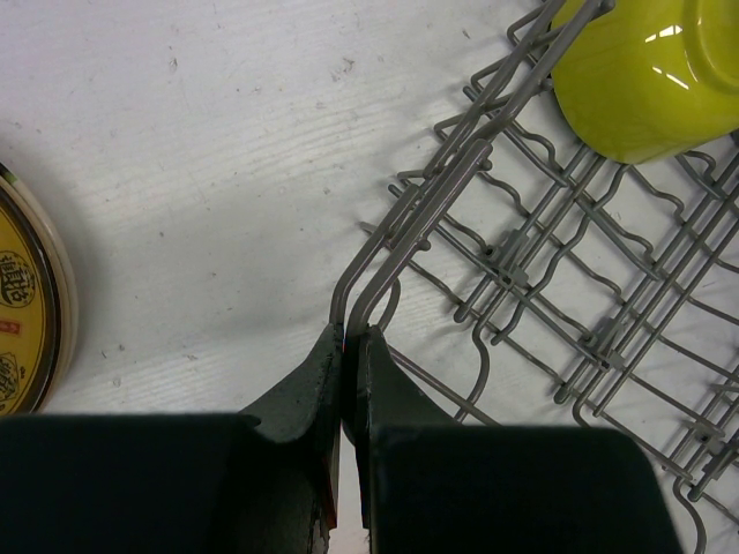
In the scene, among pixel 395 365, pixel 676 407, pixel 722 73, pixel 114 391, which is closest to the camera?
pixel 395 365

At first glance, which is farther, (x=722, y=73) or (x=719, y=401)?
(x=719, y=401)

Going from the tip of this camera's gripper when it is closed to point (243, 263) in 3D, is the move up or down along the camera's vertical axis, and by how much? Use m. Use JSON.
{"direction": "up", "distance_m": 0.032}

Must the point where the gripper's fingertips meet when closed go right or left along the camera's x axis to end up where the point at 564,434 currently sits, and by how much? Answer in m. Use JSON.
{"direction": "right", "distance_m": 0.023}

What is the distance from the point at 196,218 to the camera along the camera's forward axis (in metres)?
0.200

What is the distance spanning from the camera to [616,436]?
1.36 inches

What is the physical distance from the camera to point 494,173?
0.228 meters

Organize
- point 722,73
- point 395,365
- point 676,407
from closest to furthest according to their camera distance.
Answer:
point 395,365 < point 722,73 < point 676,407

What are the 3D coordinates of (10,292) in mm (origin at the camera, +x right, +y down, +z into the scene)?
(-142, 5, 173)

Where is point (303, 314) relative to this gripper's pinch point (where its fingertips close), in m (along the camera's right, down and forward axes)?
(-0.028, -0.008, 0.071)

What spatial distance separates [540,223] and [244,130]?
0.510 feet

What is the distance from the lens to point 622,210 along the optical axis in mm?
250

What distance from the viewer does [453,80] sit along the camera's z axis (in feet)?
0.706

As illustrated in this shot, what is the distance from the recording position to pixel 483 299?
24.0 centimetres

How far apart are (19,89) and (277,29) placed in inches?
4.16

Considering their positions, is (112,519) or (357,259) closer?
(112,519)

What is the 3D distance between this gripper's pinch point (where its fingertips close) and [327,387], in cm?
5.1

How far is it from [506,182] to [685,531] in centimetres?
28.2

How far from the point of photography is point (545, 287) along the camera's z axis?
248 mm

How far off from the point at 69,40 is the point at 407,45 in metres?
0.140

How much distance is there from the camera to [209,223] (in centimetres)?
20.2

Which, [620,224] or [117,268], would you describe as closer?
[117,268]

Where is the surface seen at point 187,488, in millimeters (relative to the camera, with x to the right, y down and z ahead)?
(-13, 15, 31)

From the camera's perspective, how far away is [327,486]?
8.7 centimetres

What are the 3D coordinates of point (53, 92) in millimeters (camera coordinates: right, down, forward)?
(-130, -76, 179)

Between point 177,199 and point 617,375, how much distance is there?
0.262 metres

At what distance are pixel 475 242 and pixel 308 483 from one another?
0.188m
